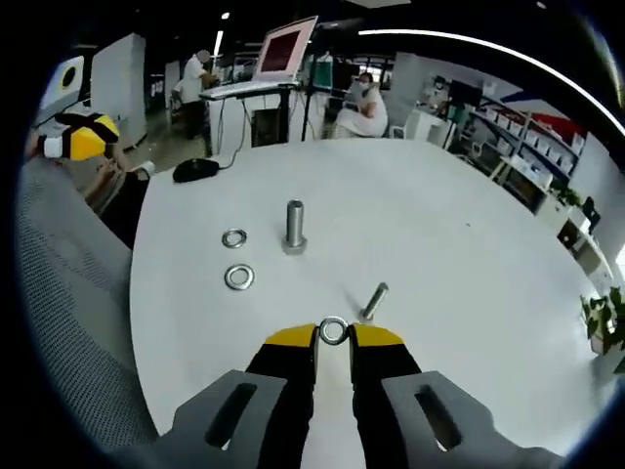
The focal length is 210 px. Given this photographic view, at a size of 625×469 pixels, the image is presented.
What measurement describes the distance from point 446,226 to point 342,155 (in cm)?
32.6

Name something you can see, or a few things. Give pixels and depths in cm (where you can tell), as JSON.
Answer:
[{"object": "thicker bolt", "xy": [294, 227], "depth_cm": 23.7}, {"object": "white table", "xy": [469, 293], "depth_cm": 23.9}, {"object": "thin threaded stud", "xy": [372, 301], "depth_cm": 18.0}, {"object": "small washer", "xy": [333, 330]}, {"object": "grey mesh chair", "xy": [68, 322]}]

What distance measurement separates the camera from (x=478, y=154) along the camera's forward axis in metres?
3.386

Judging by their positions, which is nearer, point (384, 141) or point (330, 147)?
point (330, 147)

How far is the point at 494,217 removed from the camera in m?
0.430

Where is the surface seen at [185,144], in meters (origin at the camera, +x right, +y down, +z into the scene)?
(-2.162, -1.366, 2.418)

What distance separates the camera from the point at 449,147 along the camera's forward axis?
3698 millimetres

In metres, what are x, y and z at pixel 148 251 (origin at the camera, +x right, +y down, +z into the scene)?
(-0.259, 0.027, 0.219)

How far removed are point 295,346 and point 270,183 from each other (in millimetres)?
348

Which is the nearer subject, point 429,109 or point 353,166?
point 353,166

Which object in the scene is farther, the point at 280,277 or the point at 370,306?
the point at 280,277

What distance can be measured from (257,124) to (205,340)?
7.361ft

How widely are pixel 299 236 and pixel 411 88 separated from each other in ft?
18.224

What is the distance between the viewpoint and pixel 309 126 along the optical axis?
6.232 ft

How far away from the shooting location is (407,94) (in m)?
3.954

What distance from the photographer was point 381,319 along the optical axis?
8.02 inches

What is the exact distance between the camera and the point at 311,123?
1.882 metres

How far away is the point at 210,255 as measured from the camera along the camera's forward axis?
23.7 cm
